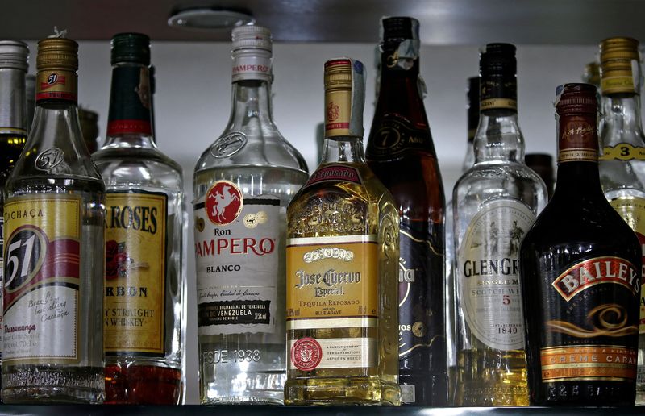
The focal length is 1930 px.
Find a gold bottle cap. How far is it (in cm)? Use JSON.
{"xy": [619, 65], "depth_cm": 153.8}
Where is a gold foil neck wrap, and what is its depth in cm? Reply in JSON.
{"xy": [57, 55], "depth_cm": 145.4}
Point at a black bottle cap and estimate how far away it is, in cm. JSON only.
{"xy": [131, 48], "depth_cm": 153.2}
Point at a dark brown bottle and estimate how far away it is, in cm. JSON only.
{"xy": [414, 207], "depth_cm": 153.1}
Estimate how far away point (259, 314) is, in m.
1.463
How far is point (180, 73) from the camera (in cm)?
201.7
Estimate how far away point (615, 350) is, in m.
1.390
